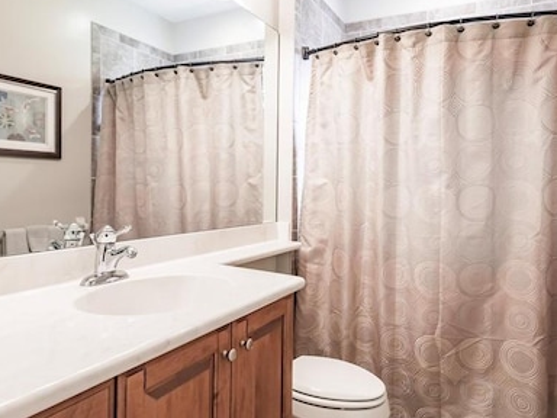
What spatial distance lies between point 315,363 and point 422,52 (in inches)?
58.6

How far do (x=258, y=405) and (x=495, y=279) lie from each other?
1191 millimetres

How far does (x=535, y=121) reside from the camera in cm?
156

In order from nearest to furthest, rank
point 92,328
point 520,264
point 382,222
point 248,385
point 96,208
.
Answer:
point 92,328 < point 248,385 < point 96,208 < point 520,264 < point 382,222

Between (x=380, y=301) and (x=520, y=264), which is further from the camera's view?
(x=380, y=301)

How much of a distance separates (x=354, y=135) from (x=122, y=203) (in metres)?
1.14

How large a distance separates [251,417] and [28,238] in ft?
2.49

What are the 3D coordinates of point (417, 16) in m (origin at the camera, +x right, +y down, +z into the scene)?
(0.87, -1.20, 2.34)

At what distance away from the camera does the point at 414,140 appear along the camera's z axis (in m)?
1.80

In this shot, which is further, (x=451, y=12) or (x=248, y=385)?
(x=451, y=12)

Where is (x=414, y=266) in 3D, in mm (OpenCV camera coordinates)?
(649, 270, 1818)

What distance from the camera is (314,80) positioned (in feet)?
6.73

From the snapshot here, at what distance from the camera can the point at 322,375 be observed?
1586 millimetres

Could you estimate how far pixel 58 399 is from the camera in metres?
0.60

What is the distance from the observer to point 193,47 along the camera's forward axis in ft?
5.35

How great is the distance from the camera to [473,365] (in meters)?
1.71

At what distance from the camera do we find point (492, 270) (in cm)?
167

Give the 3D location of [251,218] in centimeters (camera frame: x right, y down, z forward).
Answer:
(-12, 4, 190)

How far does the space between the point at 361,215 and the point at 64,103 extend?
135cm

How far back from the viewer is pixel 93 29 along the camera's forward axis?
1.26 meters

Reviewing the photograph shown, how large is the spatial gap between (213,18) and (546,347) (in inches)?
77.8

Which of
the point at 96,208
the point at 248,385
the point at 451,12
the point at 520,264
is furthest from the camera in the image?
the point at 451,12

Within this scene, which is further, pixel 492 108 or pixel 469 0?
pixel 469 0
